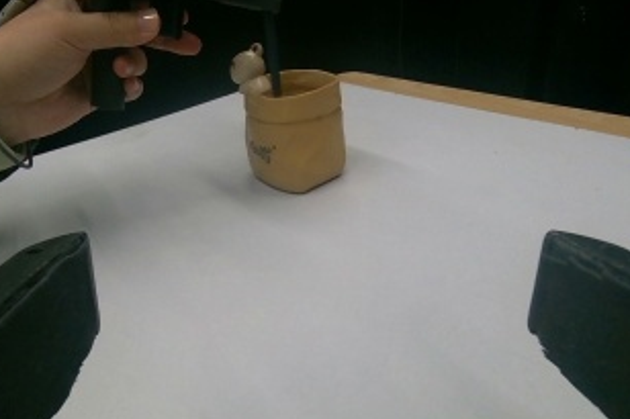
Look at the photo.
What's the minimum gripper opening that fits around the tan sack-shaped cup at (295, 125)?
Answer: Approx. 2.9 in.
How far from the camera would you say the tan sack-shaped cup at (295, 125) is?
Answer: Approx. 12.6 in.
